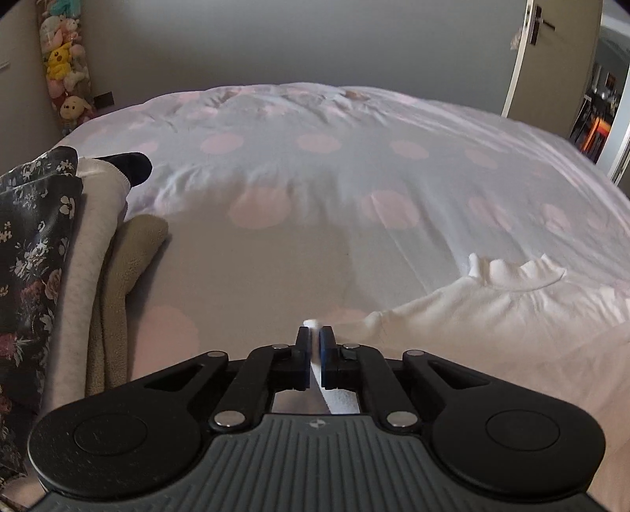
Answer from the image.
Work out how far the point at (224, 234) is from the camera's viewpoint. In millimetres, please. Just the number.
287
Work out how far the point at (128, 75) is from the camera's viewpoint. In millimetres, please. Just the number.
1131
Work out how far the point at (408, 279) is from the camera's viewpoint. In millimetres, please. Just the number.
263
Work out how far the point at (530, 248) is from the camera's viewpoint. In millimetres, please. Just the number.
305
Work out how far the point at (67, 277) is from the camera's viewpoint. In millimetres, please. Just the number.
145
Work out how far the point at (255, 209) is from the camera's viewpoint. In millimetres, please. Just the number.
314
